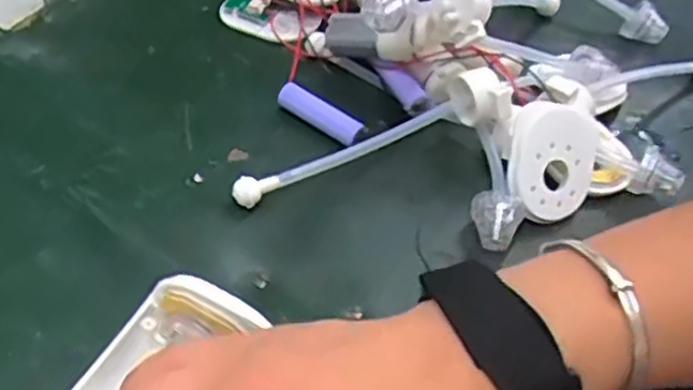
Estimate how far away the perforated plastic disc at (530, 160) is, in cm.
36.4
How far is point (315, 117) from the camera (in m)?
0.389
